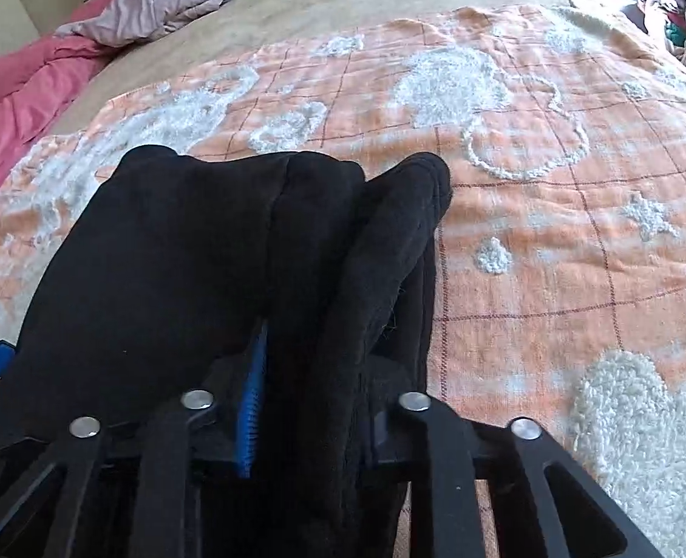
In terms of distance to the camera, between the orange-and-white blanket at <583, 215> and the point at <245, 129> the larger belongs to the point at <245, 129>.
Given the point at <408, 349> and the point at <226, 270>, the farther one from the lens is the point at <226, 270>.
Relative to the camera, the point at <536, 416> sits at a depth of 12 cm.
Along the camera's viewing axis, the point at <103, 166> is 31 cm out.
Going straight from the orange-and-white blanket at <583, 215> to the point at <536, 416> covers 10 cm.
The point at <257, 72> is at a depth of 36 cm.
The camera sees the point at <533, 188> at a depth of 18 cm.
